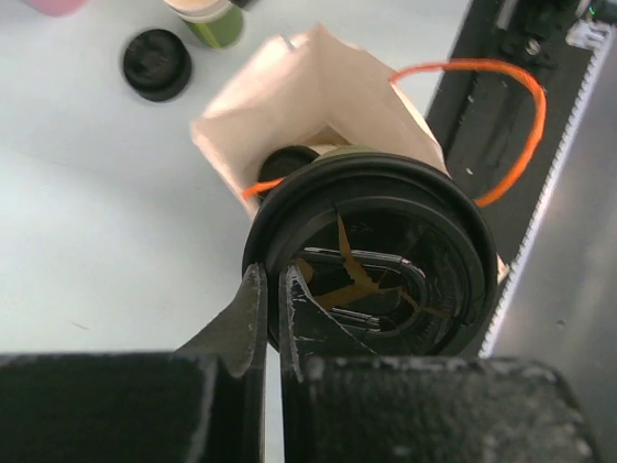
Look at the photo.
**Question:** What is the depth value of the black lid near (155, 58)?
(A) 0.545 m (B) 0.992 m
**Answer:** (A) 0.545 m

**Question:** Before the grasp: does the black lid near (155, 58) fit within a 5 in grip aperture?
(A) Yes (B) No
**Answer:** (A) Yes

